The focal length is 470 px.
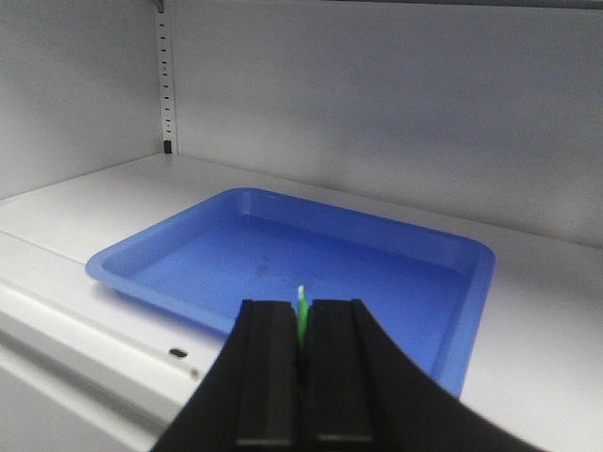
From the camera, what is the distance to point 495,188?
59.5cm

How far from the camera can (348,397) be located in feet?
0.27

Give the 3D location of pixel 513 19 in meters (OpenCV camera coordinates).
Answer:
(0.240, -0.216, 0.530)

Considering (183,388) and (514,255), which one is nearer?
(183,388)

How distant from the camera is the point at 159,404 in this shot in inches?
12.66

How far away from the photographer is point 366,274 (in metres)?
0.46

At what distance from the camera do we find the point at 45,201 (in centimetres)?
60.8

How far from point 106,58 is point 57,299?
1.401 feet

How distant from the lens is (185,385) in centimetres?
32.4

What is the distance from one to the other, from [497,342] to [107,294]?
0.33m

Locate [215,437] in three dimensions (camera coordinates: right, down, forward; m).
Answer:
(-0.012, 0.033, 0.068)

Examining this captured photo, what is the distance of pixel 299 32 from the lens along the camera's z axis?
2.154 feet

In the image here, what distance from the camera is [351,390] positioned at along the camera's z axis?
0.272 feet

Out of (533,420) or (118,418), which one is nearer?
(533,420)

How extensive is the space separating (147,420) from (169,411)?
31 millimetres

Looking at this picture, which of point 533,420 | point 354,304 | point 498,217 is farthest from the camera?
point 498,217

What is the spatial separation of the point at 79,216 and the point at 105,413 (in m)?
0.28

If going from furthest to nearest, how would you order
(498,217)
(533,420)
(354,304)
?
(498,217) > (533,420) > (354,304)

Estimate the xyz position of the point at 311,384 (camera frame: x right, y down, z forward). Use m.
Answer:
(0.002, 0.031, 0.084)

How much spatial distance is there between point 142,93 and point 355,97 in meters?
0.36

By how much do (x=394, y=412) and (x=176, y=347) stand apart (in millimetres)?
311

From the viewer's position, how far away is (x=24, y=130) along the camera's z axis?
612 millimetres

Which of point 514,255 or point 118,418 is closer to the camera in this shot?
point 118,418
